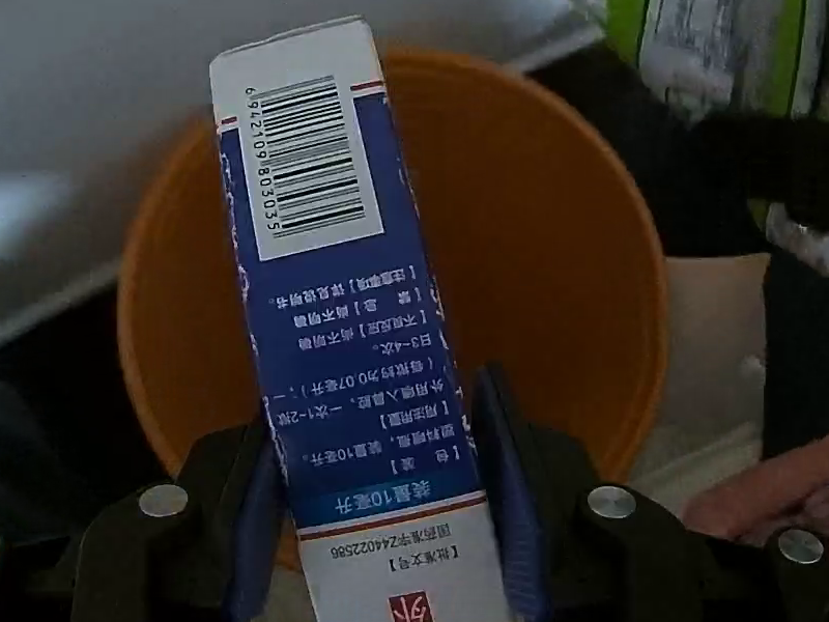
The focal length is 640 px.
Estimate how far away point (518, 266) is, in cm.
38.8
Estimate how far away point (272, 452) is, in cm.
9.5
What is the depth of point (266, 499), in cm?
8.8
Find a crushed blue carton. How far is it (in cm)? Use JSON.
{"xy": [361, 387], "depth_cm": 9.6}
